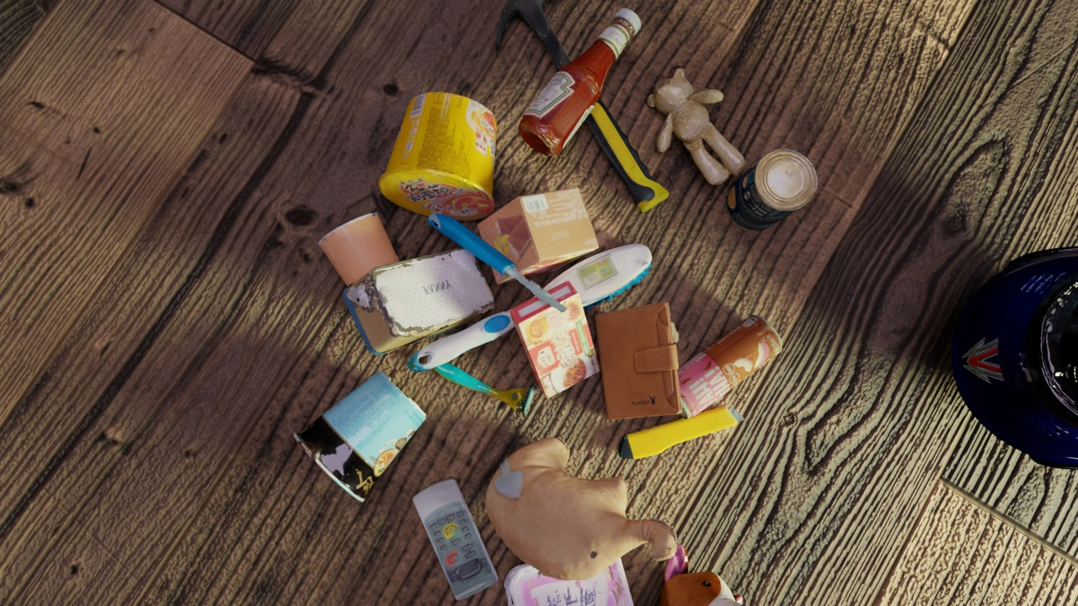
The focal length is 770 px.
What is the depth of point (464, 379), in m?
0.92
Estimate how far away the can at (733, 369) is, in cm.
93.3
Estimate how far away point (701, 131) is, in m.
0.93
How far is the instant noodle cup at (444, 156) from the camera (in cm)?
91.1
